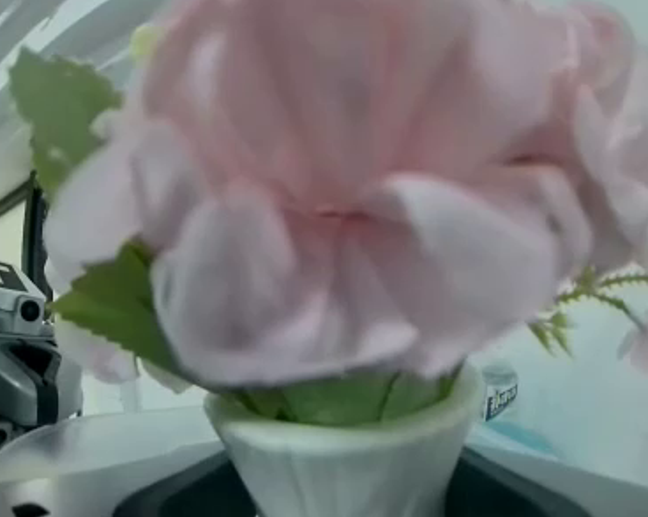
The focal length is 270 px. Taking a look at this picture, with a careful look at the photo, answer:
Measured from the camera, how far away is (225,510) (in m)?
0.06

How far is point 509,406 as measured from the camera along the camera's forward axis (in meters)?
0.35

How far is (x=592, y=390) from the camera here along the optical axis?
0.24m

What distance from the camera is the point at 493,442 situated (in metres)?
0.32

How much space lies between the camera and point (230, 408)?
0.06m

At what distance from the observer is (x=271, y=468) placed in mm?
49

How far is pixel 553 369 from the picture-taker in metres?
0.31

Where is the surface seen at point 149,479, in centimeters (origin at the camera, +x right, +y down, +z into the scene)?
(-4.6, 5.2, 4.6)

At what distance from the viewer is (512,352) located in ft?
1.26

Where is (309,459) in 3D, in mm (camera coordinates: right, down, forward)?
(-4, 42, 46)

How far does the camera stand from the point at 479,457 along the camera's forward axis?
56 millimetres

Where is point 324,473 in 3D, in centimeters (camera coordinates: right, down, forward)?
(-0.1, 4.6, 4.6)
